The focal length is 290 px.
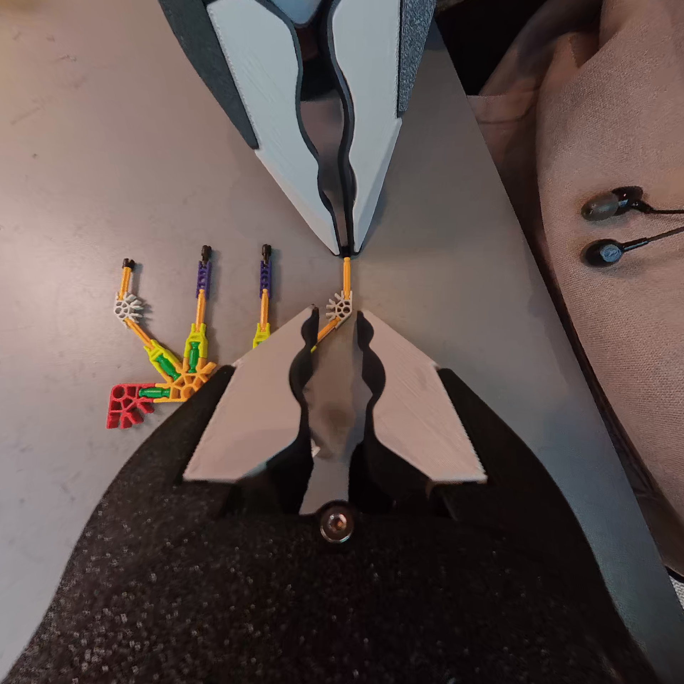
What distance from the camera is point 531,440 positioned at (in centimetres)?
14.9

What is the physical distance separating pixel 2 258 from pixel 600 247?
1.052 ft

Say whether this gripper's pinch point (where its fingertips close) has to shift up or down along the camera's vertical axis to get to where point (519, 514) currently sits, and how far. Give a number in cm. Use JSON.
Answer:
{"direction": "down", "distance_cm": 4.9}

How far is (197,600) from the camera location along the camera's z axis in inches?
1.70

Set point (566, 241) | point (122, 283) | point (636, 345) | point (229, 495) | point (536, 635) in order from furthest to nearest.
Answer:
point (122, 283)
point (566, 241)
point (636, 345)
point (229, 495)
point (536, 635)

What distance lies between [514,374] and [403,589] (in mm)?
141

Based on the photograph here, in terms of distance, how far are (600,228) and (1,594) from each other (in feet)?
1.113

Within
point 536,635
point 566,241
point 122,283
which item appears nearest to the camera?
point 536,635

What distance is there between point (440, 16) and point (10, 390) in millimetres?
374

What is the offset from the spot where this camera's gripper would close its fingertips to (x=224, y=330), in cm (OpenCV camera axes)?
(-6.7, 0.8, 1.2)

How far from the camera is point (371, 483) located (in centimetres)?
14.7

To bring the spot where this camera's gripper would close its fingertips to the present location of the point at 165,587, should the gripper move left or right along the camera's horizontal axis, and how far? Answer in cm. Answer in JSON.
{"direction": "left", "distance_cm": 2.7}

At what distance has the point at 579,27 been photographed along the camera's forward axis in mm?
189

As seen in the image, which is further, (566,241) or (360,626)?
(566,241)

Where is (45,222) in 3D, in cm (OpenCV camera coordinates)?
(-18.6, -7.4, 17.9)

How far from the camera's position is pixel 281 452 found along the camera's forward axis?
6.8 cm

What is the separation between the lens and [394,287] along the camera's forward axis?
0.166 meters

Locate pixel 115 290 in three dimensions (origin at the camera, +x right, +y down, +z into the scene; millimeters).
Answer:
(-134, -31, 170)

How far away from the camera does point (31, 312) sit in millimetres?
169

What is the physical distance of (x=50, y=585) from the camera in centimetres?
14.3

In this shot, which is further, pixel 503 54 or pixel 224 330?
pixel 503 54

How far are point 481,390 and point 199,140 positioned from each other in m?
0.233

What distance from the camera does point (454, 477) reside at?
64 millimetres

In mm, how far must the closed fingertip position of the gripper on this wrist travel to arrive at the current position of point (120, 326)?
130

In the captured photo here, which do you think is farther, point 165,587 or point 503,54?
point 503,54

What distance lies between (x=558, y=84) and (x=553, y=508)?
0.208m

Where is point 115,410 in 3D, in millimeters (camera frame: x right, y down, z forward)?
(-120, 37, 152)
